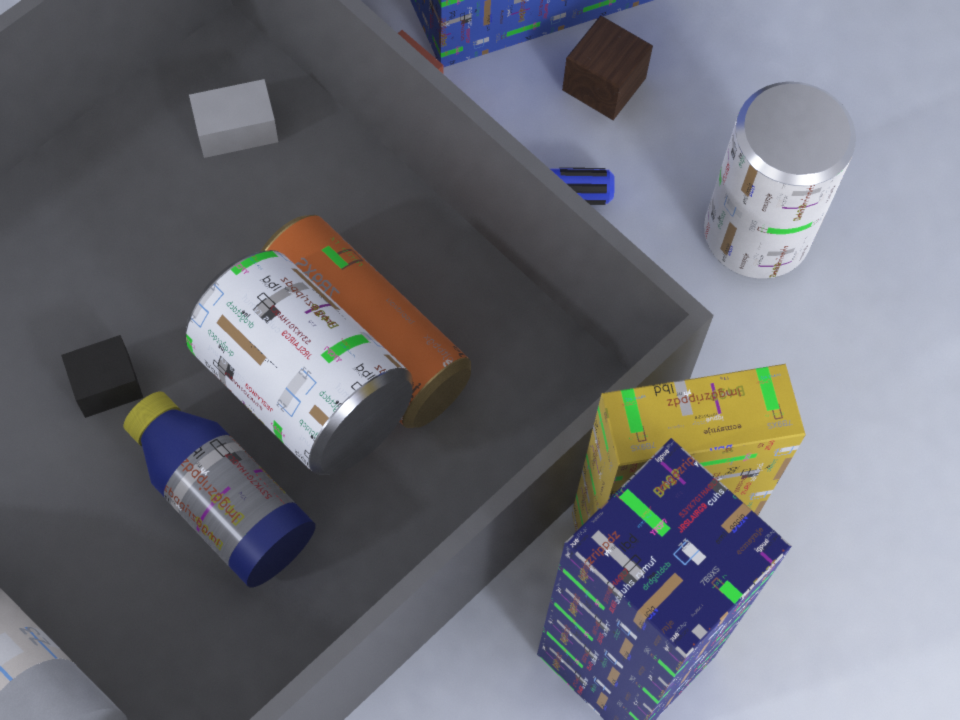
Measured from the camera, the can at (778, 178) is 868 mm away.
From the lens, the bottle at (219, 489) is about 861 mm away.
The z-distance from the camera to point (723, 397) is 749 mm.
